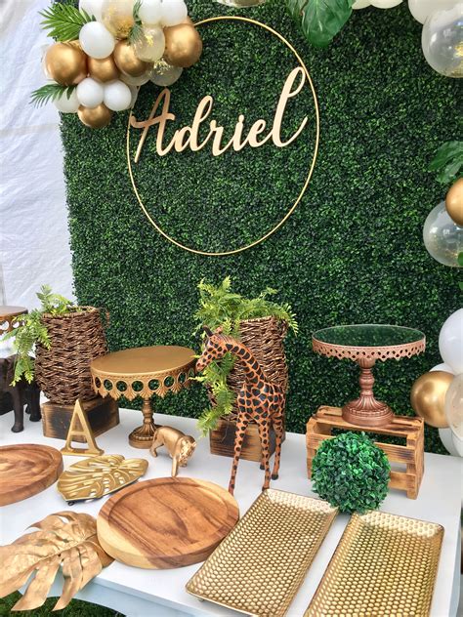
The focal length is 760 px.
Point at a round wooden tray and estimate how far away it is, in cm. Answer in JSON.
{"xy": [166, 522], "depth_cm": 168.8}
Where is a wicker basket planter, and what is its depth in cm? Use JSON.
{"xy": [273, 369], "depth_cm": 198.4}
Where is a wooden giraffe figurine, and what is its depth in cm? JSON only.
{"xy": [249, 400], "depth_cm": 182.2}
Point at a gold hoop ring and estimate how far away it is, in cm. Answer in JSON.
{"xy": [307, 180], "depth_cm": 213.2}
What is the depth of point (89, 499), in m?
1.83
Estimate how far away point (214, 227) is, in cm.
230.6
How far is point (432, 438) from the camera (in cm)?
211.3
